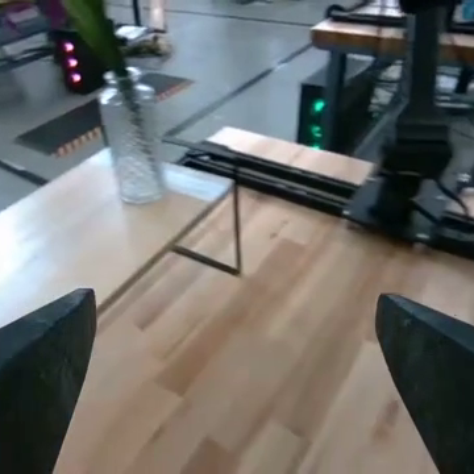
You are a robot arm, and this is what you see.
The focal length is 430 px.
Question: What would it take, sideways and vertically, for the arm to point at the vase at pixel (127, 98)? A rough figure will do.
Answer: 85 mm to the left and 45 mm up to line up with the vase at pixel (127, 98).

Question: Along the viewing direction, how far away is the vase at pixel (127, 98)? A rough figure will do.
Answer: Approximately 408 mm.

